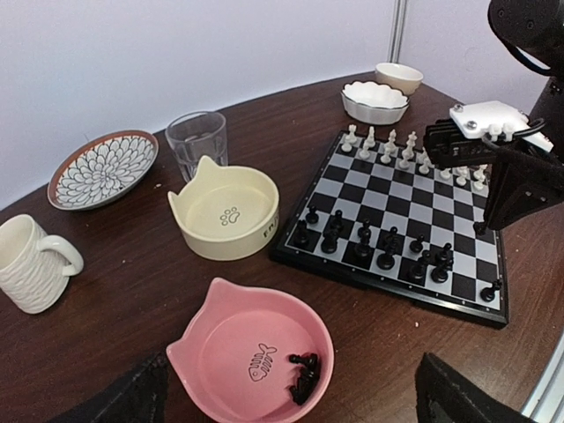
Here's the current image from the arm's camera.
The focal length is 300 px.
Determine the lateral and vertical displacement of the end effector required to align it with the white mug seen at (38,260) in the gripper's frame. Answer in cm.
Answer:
It's 28.8 cm left and 5.8 cm down.
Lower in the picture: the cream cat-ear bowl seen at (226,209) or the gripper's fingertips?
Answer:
The gripper's fingertips are lower in the picture.
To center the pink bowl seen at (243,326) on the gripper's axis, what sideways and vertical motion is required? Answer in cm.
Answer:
Move the gripper 4.7 cm left and 11.6 cm down.
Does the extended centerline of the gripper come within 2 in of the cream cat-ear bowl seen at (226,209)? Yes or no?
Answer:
No
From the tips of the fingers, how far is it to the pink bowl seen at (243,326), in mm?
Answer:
I estimate 187 mm.
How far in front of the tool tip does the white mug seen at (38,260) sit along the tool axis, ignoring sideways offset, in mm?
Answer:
143 mm along the approach axis.
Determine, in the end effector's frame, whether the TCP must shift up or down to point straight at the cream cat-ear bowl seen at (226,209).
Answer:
The gripper should go down.
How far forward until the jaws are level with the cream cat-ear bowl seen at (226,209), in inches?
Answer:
11.1 in in the pointing direction.
